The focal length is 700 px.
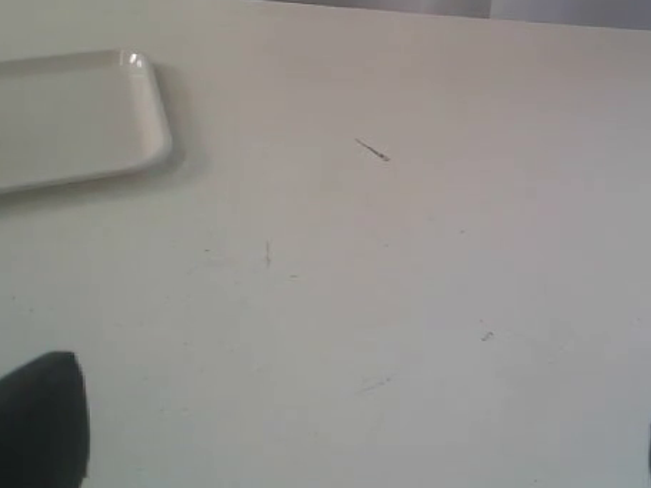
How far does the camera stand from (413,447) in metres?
0.287

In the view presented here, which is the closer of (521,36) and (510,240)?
(510,240)

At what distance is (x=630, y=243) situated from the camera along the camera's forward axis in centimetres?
38.5

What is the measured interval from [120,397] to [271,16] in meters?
0.452

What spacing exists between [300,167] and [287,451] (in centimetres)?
21.4

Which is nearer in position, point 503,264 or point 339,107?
point 503,264

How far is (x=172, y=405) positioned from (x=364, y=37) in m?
0.416

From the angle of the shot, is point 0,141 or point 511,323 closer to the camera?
point 511,323

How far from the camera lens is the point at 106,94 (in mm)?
536

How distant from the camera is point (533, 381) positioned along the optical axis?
311mm

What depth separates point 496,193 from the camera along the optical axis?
16.83 inches

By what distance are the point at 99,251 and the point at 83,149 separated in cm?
11.2

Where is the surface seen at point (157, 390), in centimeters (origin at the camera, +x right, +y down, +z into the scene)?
(-7.3, 6.4, 31.7)

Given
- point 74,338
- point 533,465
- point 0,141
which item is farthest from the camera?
point 0,141

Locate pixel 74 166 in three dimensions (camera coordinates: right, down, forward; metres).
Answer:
(-0.159, -0.050, 0.462)

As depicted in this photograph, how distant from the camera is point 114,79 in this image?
55.8 centimetres

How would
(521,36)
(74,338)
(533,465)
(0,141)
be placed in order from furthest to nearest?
1. (521,36)
2. (0,141)
3. (74,338)
4. (533,465)

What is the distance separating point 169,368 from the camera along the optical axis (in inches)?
12.85

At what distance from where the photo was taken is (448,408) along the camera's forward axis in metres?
0.302

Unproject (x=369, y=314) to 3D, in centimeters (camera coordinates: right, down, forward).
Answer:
(2.2, 3.5, 34.8)

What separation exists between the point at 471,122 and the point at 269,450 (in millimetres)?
299

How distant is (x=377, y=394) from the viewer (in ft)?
1.016

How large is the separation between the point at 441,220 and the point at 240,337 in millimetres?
140
